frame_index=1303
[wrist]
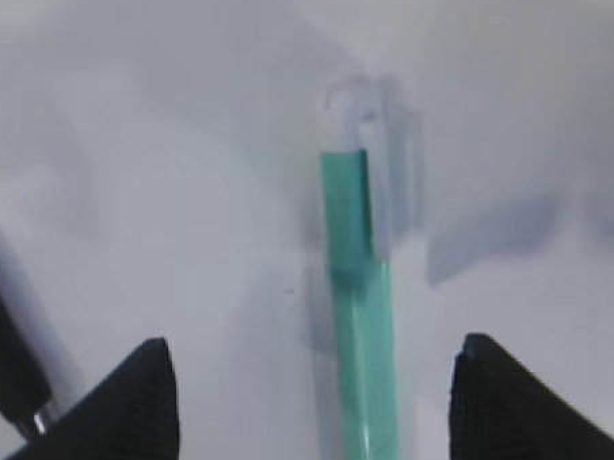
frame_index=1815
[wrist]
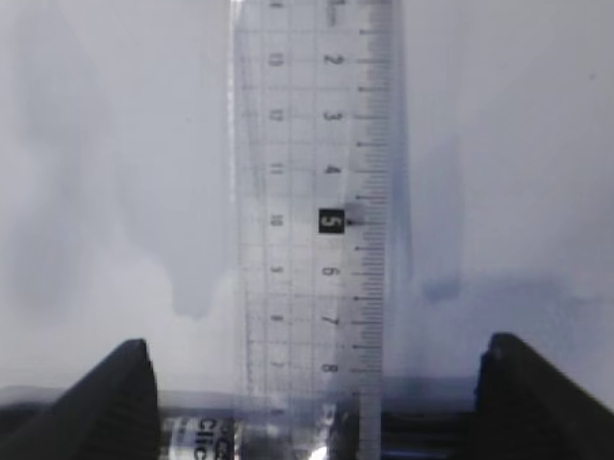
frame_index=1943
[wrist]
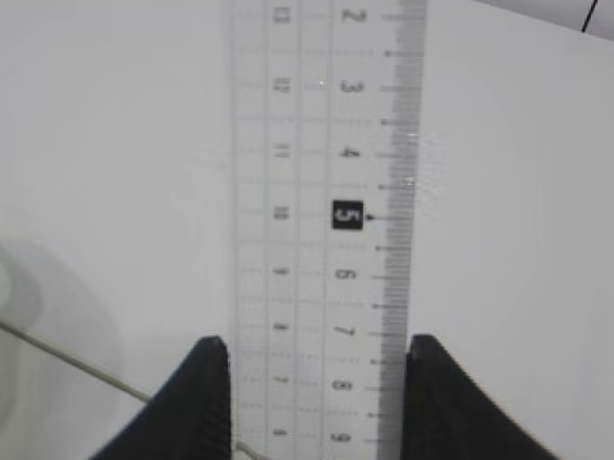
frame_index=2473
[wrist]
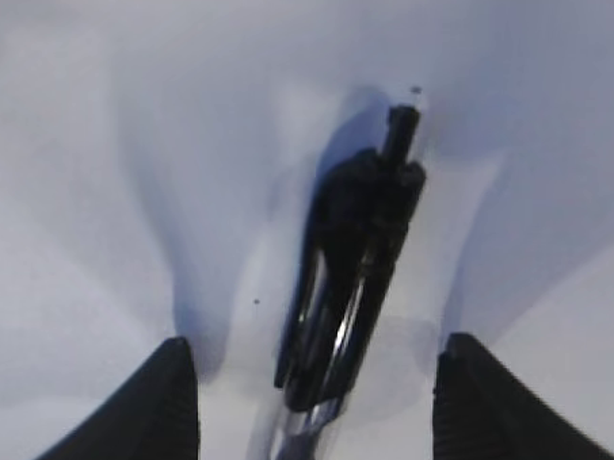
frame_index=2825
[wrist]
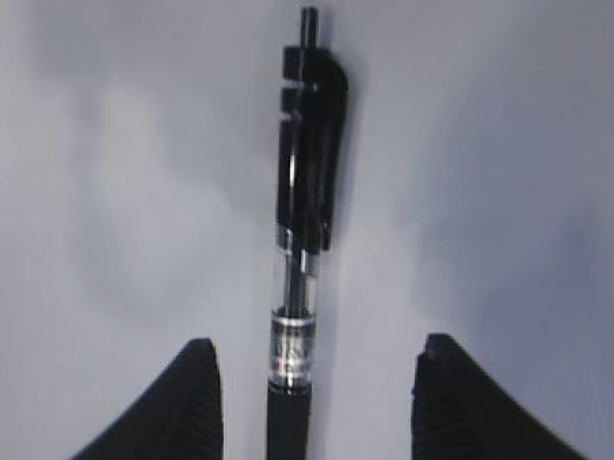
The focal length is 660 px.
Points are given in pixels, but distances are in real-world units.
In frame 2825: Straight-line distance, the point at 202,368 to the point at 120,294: 9.5 cm.
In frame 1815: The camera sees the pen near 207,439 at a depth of 14.6 cm.
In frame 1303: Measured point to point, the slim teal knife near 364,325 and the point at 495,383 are 5.0 cm apart.
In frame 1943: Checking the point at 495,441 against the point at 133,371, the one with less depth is the point at 495,441.
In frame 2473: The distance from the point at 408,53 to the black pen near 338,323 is 4.6 cm.
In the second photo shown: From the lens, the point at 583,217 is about 12.6 cm away.
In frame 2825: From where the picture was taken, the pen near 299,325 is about 17.0 cm away.
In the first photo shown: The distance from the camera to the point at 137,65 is 13.7 cm.
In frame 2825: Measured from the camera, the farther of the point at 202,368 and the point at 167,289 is the point at 167,289.
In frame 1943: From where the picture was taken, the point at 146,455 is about 8.1 cm away.
